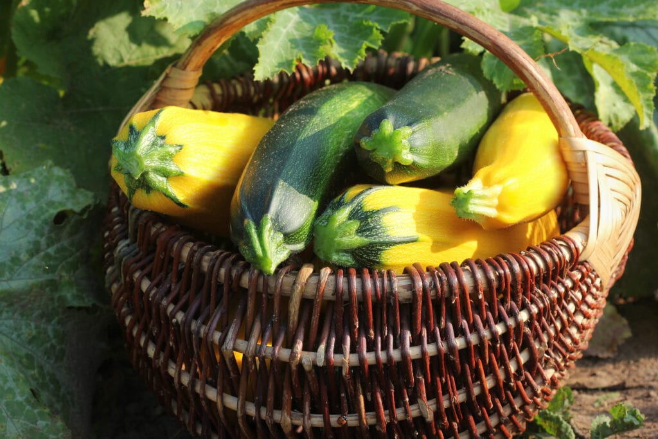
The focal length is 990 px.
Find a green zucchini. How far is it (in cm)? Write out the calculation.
Location: (299, 171)
Endpoints: (245, 258), (356, 81)
Apparent span = sqrt((356 - 245)^2 + (258 - 81)^2) = 209 px
Physical span ≈ 16.2 cm
Distance from the camera = focal length * physical span / apparent span = 990 * 16.2 / 209 = 76.7 cm
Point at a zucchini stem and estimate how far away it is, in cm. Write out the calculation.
Location: (147, 161)
Endpoints: (131, 124), (181, 207)
Apparent span = sqrt((181 - 131)^2 + (207 - 124)^2) = 97 px
Physical span ≈ 7.4 cm
Distance from the camera = focal length * physical span / apparent span = 990 * 7.4 / 97 = 75.5 cm
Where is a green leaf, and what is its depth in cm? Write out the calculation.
Location: (322, 35)
Endpoints: (259, 50), (408, 16)
Apparent span = sqrt((408 - 259)^2 + (50 - 16)^2) = 153 px
Physical span ≈ 13.4 cm
Distance from the camera = focal length * physical span / apparent span = 990 * 13.4 / 153 = 86.7 cm
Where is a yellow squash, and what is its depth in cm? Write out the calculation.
Location: (412, 230)
Endpoints: (316, 226), (556, 234)
Apparent span = sqrt((556 - 316)^2 + (234 - 226)^2) = 240 px
Physical span ≈ 18.2 cm
Distance from the camera = focal length * physical span / apparent span = 990 * 18.2 / 240 = 75.1 cm
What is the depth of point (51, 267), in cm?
86.9
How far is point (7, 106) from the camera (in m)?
0.943
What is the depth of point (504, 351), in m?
0.712
